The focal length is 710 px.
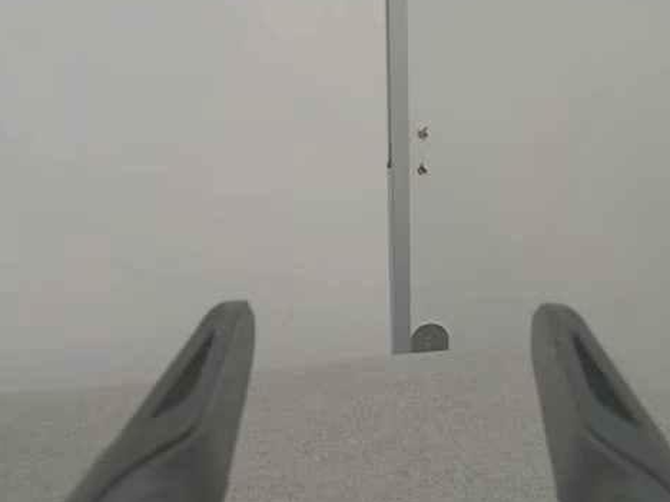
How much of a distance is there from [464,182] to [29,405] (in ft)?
1.45

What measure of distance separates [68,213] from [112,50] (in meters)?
0.15

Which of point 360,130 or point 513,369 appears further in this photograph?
point 360,130

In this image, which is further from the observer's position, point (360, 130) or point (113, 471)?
point (360, 130)

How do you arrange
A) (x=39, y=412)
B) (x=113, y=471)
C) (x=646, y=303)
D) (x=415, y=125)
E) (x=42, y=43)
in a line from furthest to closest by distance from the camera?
(x=646, y=303) → (x=415, y=125) → (x=42, y=43) → (x=39, y=412) → (x=113, y=471)

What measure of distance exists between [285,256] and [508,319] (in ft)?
0.90

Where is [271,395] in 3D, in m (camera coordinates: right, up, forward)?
(-0.041, -0.095, 0.480)

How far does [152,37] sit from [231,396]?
55.4cm

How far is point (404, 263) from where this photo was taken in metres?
0.74

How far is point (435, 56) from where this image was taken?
0.67 metres

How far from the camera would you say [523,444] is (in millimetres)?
422

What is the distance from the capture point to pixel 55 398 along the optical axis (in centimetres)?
49.7

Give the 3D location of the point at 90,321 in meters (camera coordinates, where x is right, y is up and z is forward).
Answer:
(-0.226, -0.064, 0.680)

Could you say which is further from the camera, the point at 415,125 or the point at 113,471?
the point at 415,125

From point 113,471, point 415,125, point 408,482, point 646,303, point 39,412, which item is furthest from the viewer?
point 646,303

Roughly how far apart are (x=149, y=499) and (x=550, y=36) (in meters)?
0.68

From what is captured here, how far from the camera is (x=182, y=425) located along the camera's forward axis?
0.282 ft

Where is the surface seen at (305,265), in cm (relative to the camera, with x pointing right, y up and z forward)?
(-2.8, -1.4, 69.0)

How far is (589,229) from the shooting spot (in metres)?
0.76

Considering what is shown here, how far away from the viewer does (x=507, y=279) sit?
77.2 cm

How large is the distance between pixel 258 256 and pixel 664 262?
464 millimetres

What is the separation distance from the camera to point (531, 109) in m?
0.70

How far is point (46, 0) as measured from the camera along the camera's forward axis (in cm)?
57.2
